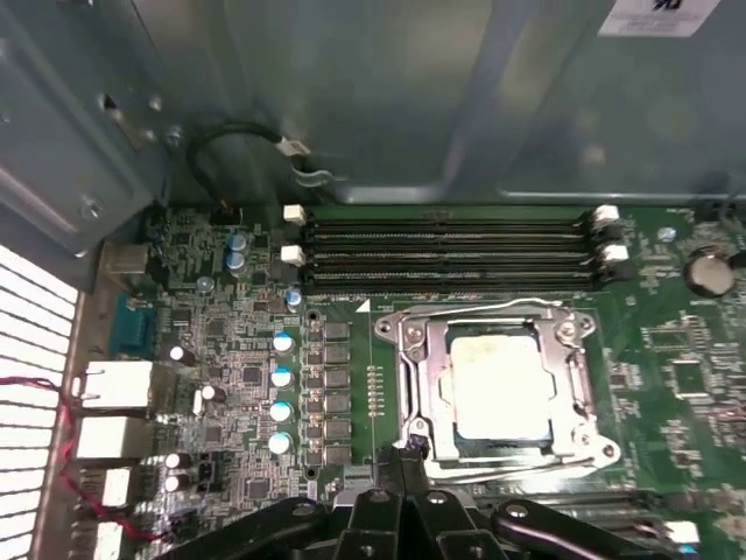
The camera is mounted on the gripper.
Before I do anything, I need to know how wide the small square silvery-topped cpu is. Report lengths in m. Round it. The small square silvery-topped cpu: about 0.05 meters.
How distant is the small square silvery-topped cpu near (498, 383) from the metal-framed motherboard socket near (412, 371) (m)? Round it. approx 0.04 meters
